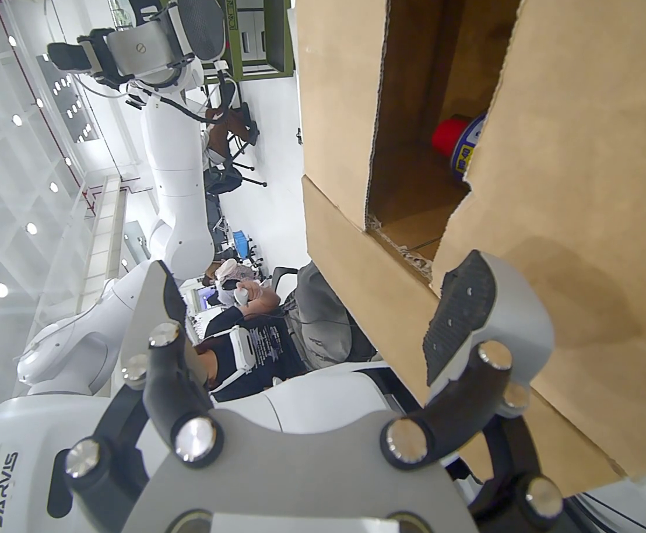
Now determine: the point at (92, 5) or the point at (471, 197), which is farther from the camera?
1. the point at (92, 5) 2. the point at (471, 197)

1

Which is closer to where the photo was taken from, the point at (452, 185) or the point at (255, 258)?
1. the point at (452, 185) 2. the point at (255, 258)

1

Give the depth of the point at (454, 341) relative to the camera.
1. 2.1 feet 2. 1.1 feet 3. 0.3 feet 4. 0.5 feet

3

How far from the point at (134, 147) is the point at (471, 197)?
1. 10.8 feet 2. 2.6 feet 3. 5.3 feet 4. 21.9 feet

4

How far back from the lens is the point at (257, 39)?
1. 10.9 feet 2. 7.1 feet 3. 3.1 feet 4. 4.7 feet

4

